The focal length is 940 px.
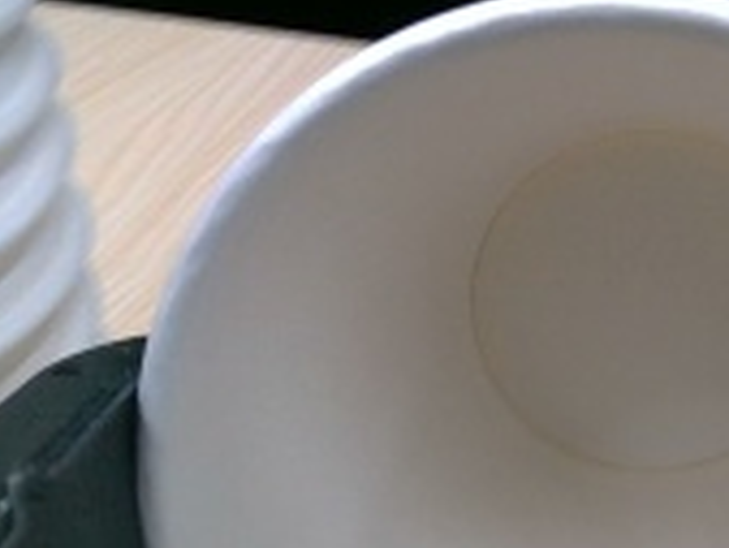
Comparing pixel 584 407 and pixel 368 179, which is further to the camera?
pixel 584 407

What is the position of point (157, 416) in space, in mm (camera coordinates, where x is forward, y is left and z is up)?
(79, 17, -12)

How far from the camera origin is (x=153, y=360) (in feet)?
0.254

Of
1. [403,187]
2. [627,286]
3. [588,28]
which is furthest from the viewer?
[627,286]

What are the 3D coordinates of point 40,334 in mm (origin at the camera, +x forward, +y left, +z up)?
(134, 44, -8)

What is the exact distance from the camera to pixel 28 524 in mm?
66

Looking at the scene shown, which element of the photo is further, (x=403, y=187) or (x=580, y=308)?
(x=580, y=308)

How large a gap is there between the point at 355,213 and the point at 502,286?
0.033 metres

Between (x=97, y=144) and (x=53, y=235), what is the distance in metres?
0.314

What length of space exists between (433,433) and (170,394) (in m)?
0.038

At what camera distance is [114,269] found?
348 millimetres

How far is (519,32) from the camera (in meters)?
0.066

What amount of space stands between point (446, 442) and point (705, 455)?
0.033m

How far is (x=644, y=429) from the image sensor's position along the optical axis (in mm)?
114

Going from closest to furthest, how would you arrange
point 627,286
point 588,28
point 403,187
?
point 588,28 → point 403,187 → point 627,286

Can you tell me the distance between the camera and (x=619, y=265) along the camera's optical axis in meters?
0.107

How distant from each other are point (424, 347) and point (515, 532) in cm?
2.4

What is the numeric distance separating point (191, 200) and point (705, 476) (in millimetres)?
304

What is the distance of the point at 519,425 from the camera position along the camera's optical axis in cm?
11.9

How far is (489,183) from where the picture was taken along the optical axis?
0.100 metres

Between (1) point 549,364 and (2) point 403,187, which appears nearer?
(2) point 403,187

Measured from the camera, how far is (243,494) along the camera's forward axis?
0.282ft

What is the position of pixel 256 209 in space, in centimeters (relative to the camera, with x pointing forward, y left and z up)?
(7.5, 0.8, 0.5)
